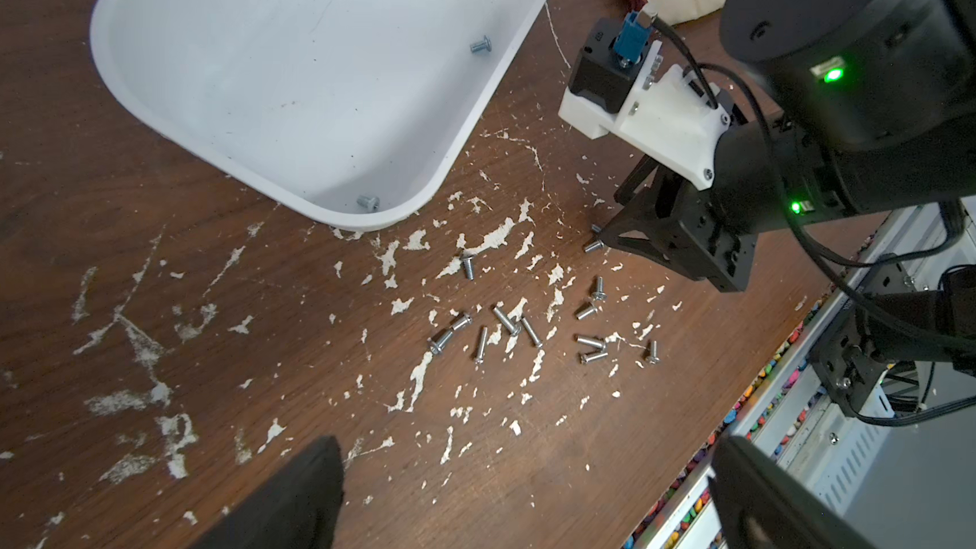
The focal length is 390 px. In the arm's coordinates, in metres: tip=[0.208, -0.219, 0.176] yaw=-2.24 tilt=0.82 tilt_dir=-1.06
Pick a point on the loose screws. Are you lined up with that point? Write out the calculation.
Loose screws: at (516, 323)
Going straight down, the gripper lands at: (426, 393)
Offset right in the picture ≈ 0.060 m
Offset up in the picture ≈ 0.041 m
Picture right, in the arm's axes = (cos(yaw), sin(yaw)) = (cos(-2.24), sin(-2.24)) = (-0.620, -0.784)
Picture up, in the arm's axes = (-sin(yaw), cos(yaw)) = (0.784, -0.620)
Move = offset right × picture right + offset up × picture up = 0.060 × (-0.620, -0.784) + 0.041 × (0.784, -0.620) = (-0.005, -0.072) m
Target = tip + move = (0.208, -0.219) + (-0.005, -0.072) = (0.203, -0.291) m
Length of the move = √((-0.005)² + (-0.072)²) = 0.072 m
Lined up (within 0.02 m)? 0.072 ≥ 0.02, so no
